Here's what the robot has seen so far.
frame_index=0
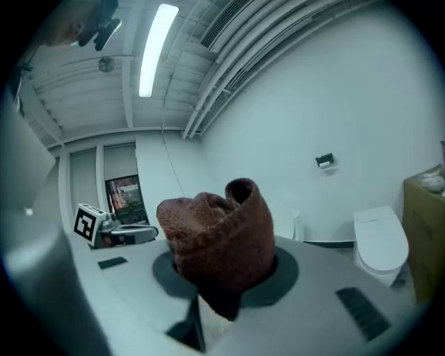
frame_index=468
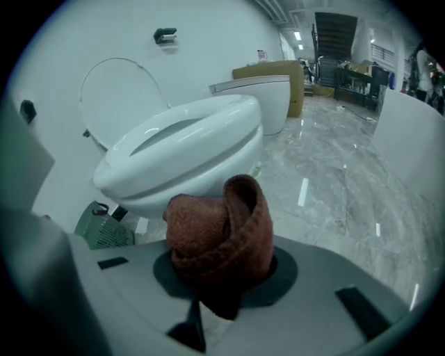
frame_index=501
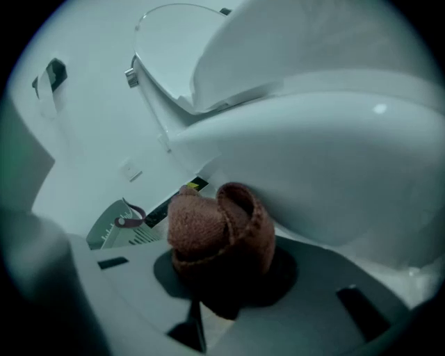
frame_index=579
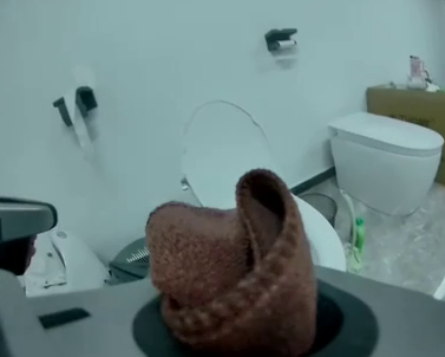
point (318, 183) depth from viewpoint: 1.30 m
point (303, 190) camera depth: 1.28 m
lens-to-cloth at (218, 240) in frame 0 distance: 0.05 m
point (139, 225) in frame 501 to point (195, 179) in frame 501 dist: 0.42 m
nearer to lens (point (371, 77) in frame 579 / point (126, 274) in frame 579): Point (126, 274) in frame 579
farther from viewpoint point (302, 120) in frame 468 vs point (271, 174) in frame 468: Point (302, 120) in frame 468
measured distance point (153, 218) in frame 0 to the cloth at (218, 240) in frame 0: 2.27 m
